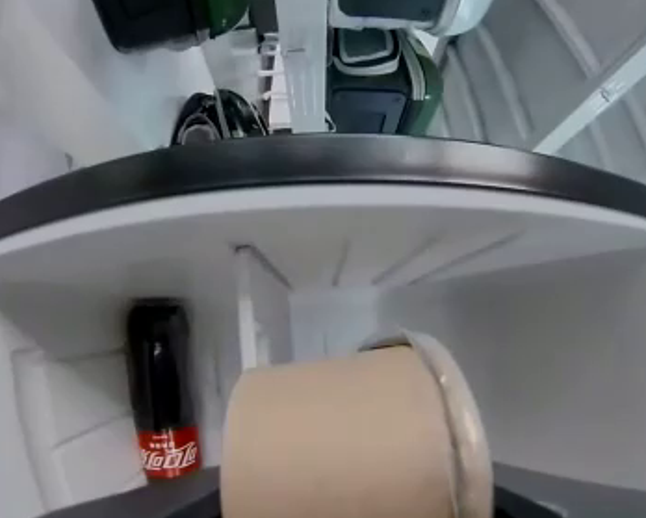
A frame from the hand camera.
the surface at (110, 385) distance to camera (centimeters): 20.2
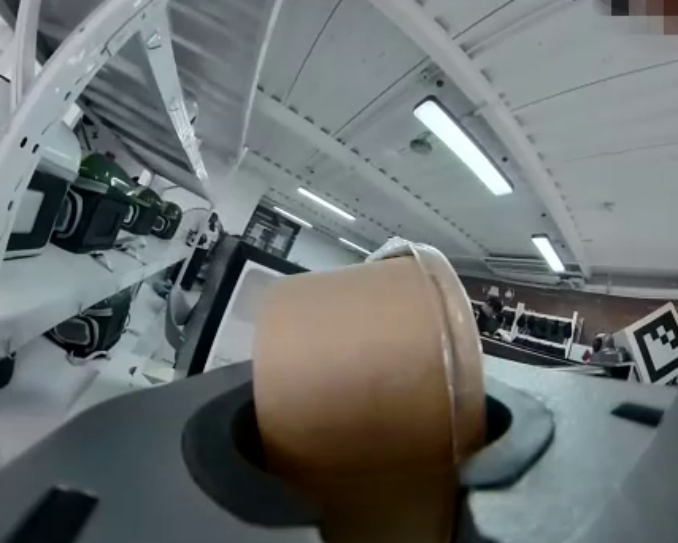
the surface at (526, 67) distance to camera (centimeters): 92.0
